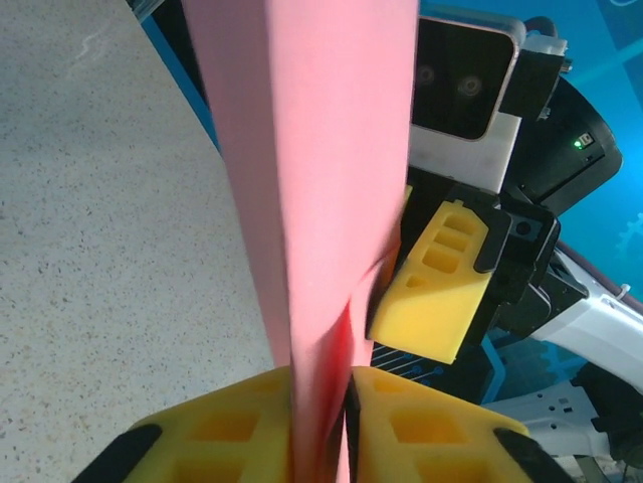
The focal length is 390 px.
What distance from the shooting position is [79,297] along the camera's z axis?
1.152ft

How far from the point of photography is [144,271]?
427 mm

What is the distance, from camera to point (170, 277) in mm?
457

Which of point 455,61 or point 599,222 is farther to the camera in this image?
point 599,222

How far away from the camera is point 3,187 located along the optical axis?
33.5 centimetres

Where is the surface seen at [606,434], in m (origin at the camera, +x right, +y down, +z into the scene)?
(0.271, 0.184, 0.369)

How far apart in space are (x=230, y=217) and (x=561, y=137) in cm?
49.3

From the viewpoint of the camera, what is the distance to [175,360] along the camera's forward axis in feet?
1.347

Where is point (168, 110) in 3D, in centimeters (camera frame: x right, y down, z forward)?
(-23.9, -20.4, 60.8)

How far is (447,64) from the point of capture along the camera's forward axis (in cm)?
15.0

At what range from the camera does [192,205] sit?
0.553 metres

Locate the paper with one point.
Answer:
(311, 180)

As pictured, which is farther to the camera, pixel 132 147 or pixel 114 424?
pixel 132 147

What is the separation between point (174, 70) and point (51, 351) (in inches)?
22.26

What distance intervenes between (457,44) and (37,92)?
0.449 meters

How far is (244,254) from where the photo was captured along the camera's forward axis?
611mm

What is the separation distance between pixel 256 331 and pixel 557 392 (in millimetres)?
372

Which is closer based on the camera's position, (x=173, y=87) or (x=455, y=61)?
(x=455, y=61)
